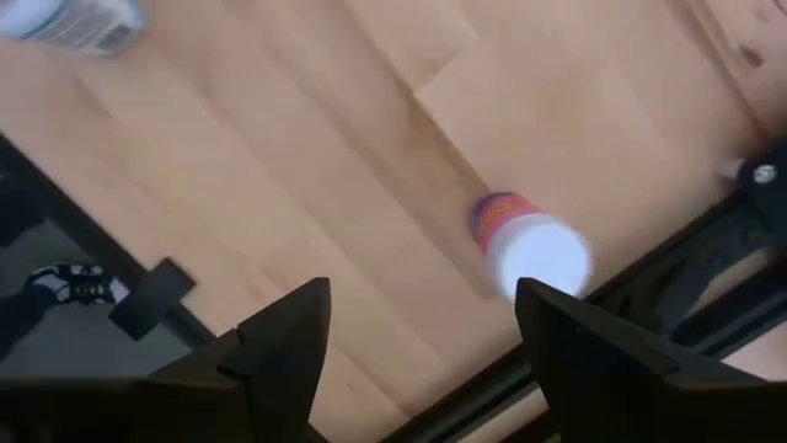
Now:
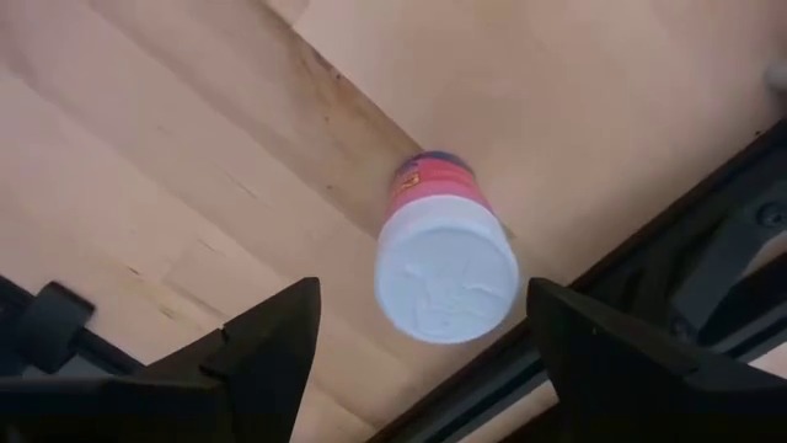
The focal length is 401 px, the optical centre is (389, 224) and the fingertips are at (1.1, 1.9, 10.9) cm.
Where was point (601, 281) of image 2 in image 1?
[601, 301]
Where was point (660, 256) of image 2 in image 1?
[644, 284]
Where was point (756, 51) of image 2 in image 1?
[709, 151]
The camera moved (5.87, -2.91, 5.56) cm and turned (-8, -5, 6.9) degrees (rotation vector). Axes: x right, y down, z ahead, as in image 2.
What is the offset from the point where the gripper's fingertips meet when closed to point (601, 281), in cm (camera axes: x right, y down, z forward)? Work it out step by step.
Same point in image 1: (601, 301)
Lens distortion: small
With the camera's turn undone = (601, 301) rotated by (8, 5, -6.9) degrees = (650, 218)
Parallax in y = 218 - 281 = -63 px
Pixels from centre = 218 - 224 = -6 px
Depth = (focal length · move down - pixels from centre · move ahead) / parallax = (401 · (-2.91) - (-6) · 5.56) / (-63) = (-1166.91 - (-33.36)) / (-63) = -1133.55 / (-63) = 18.0 cm
Right of the camera = (x - centre x) · depth / focal length = (601 - 389) · 18.0 / 401 = 9.5 cm
Down from the camera = (y - centre y) · depth / focal length = (281 - 224) · 18.0 / 401 = 2.6 cm
Offset = (right, down, depth) - fingertips = (9.5, 2.6, 18.0) - (1.1, 1.9, 10.9) = (8.4, 0.7, 7.1) cm
Between the fingers? no
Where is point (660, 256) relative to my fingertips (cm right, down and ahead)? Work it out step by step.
Same point in image 1: (644, 284)
Lens distortion: small
With the camera's turn undone = (644, 284) rotated by (8, 5, -6.9) degrees = (697, 195)
Parallax in y = 195 - 256 = -61 px
Pixels from centre = 195 - 224 = -29 px
Depth = (focal length · move down - pixels from centre · move ahead) / parallax = (401 · (-2.91) - (-29) · 5.56) / (-61) = (-1166.91 - (-161.24)) / (-61) = -1005.67 / (-61) = 16.5 cm
Right of the camera ≈ 11.3 cm
Down from the camera ≈ 1.4 cm
Offset = (right, down, depth) - fingertips = (11.3, 1.4, 16.5) - (1.1, 1.9, 10.9) = (10.2, -0.5, 5.6) cm
Between the fingers? no
